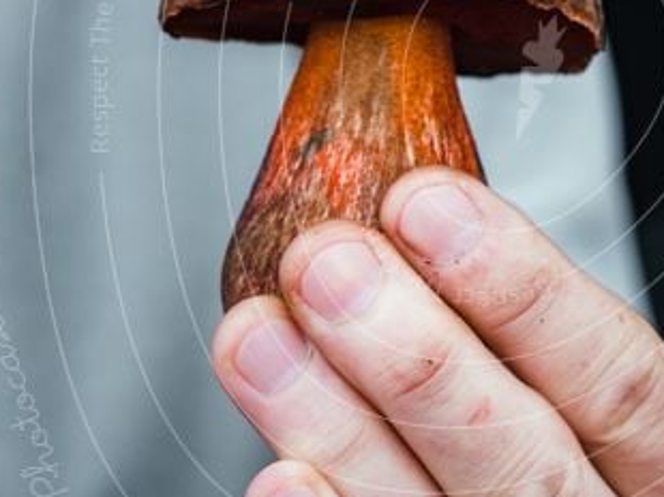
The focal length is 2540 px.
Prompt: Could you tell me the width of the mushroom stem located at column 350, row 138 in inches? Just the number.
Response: 1.5

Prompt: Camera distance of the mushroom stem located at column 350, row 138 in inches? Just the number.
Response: 18.2

